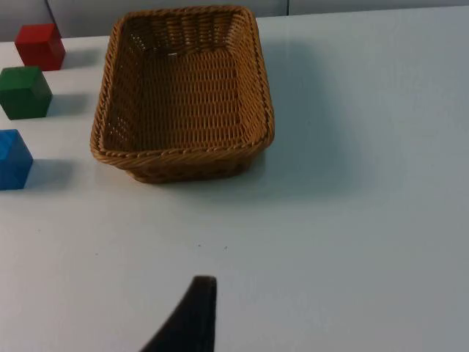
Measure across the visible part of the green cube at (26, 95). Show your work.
Physical size ~ 6.6 cm
Edge pixels: (26, 67), (26, 118)
Size in the image = 118 - 67 = 51 px
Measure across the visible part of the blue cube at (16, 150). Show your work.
Physical size ~ 6.7 cm
Edge pixels: (16, 130), (16, 188)
Size in the image = 188 - 130 = 58 px
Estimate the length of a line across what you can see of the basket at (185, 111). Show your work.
Physical size ~ 19.2 cm
Edge pixels: (99, 101), (267, 87)
Size in the image = sqrt((267 - 99)**2 + (101 - 87)**2) = 169 px
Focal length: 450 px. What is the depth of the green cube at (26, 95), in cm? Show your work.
Distance = focal length * physical size / size in the image = 450 * 6.6 / 51 = 58.2 cm
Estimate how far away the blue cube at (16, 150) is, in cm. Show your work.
Distance = focal length * physical size / size in the image = 450 * 6.7 / 58 = 52.0 cm
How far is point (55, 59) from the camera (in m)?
0.66
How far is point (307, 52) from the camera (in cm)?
66.9
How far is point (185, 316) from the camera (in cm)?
9.2
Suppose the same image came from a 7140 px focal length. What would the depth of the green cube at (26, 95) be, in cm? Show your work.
Distance = focal length * physical size / size in the image = 7140 * 6.6 / 51 = 924.0 cm
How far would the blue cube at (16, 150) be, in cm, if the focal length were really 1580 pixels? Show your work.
Distance = focal length * physical size / size in the image = 1580 * 6.7 / 58 = 182.5 cm
